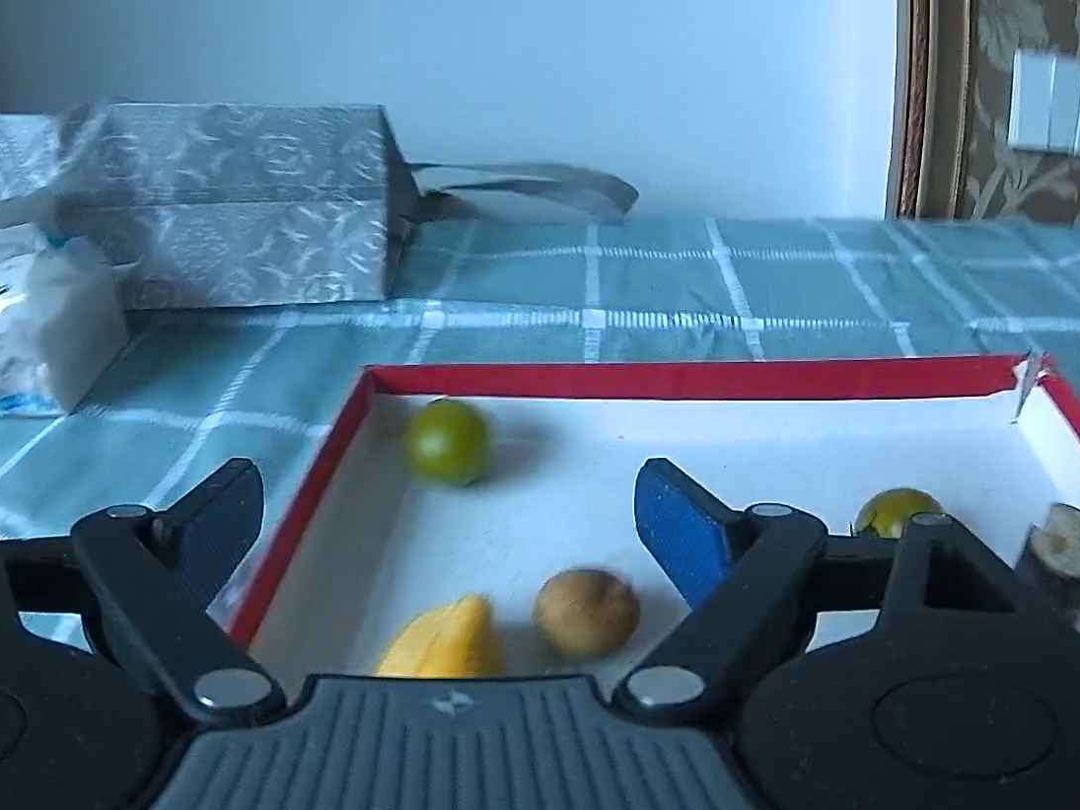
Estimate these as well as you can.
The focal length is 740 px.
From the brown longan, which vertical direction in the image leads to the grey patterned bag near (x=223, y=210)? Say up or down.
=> up
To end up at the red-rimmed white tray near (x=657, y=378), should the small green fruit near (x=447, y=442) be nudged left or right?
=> right
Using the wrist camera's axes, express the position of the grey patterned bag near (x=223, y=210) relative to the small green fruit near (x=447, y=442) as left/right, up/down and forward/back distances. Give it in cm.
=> 13.9 left, 10.8 up and 16.3 forward
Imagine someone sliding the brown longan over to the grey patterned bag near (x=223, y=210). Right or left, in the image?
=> left
